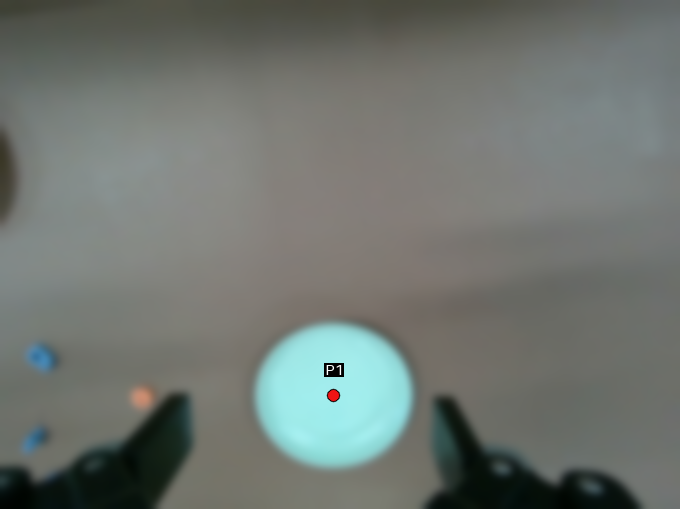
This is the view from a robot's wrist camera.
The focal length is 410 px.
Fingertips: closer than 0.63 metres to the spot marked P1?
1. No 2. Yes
2. Yes
